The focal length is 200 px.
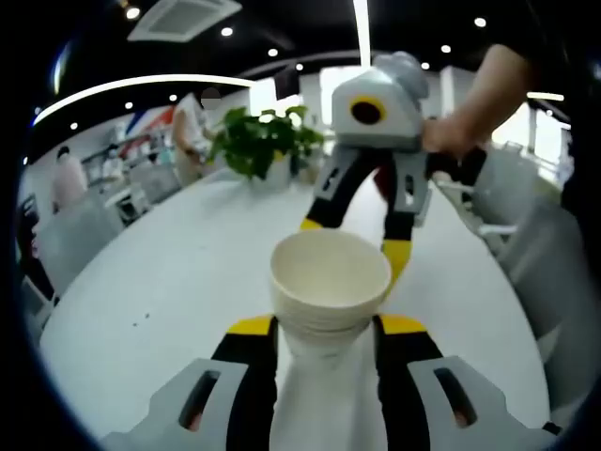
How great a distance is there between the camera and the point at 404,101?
0.12m

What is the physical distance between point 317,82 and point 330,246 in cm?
561.0

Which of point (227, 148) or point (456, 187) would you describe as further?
point (456, 187)

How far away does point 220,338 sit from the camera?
0.20m

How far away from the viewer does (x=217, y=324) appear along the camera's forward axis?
0.22 meters

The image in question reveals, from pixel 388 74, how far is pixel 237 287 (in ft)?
1.07

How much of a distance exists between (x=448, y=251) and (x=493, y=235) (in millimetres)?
556

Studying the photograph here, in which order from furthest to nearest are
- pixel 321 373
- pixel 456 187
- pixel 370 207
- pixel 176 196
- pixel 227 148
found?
1. pixel 456 187
2. pixel 176 196
3. pixel 227 148
4. pixel 370 207
5. pixel 321 373

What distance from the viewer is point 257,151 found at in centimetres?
53.5

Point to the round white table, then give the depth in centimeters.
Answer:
(168, 272), 31.4 centimeters

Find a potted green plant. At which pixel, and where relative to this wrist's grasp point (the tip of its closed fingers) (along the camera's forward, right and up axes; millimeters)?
[261,141], offset (397, -170, 312)

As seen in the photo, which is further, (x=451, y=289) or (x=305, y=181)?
(x=305, y=181)

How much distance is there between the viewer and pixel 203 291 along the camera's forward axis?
27.4 centimetres

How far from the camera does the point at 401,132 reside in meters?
0.13

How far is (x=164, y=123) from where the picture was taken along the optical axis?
10.627ft

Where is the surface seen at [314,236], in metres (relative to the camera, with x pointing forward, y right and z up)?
(0.136, -0.005, -0.003)

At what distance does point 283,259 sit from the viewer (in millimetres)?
122

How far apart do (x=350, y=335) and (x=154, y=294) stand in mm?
366

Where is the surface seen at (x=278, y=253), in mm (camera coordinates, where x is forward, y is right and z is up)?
(118, -26, -13)
